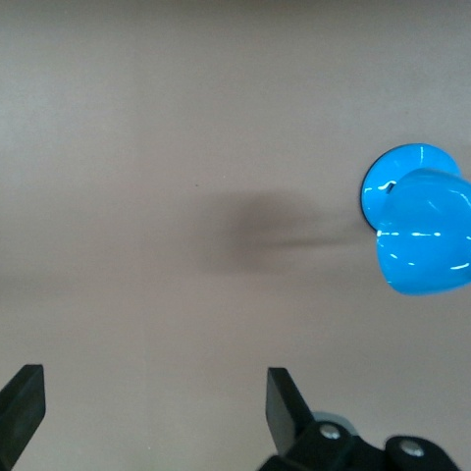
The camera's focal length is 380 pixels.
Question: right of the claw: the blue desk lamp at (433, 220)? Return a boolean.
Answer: true

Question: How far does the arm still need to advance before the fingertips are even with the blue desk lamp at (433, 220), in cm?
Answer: around 16.4 centimeters

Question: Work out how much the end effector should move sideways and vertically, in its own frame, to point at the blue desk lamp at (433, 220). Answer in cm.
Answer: right: 22.6 centimeters / up: 5.5 centimeters

